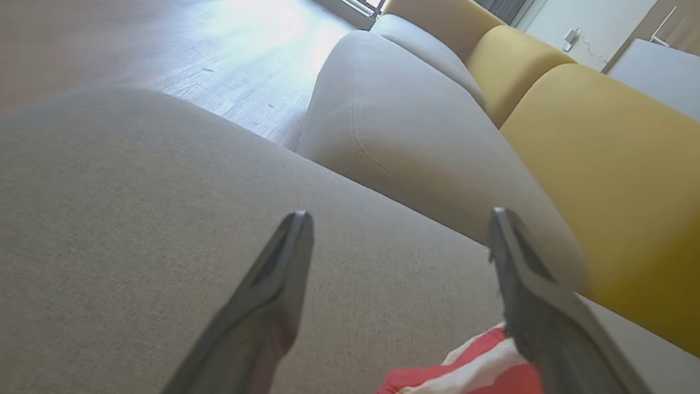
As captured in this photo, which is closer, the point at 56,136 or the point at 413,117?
the point at 56,136

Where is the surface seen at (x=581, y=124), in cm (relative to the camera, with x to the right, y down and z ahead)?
(66.6, -21.0, 121.7)

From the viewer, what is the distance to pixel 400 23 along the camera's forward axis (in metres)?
2.491

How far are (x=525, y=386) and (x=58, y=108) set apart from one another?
0.416 meters

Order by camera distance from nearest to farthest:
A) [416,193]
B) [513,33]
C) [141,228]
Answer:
[141,228]
[416,193]
[513,33]

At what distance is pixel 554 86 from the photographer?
4.965 ft

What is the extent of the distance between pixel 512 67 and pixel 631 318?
56.49 inches

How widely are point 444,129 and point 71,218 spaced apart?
807 mm

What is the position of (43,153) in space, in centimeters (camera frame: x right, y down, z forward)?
(-20.7, -3.0, 31.9)

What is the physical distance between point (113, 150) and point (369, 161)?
41.3 cm

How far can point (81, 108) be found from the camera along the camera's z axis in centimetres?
39.3

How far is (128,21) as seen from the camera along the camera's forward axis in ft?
4.941

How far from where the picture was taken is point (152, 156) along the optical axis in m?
0.364

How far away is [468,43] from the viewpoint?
2.820 meters

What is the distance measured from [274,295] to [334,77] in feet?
3.623

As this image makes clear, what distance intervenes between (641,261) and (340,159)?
596 millimetres

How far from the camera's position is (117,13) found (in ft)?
4.948

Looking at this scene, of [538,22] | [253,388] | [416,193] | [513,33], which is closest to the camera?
[253,388]

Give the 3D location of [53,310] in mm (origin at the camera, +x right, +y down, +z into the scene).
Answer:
(-141, 54, 226)

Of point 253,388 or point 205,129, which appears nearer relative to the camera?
point 253,388

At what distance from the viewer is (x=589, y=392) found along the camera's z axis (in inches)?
2.37

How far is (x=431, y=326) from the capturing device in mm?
340

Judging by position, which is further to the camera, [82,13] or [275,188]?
[82,13]
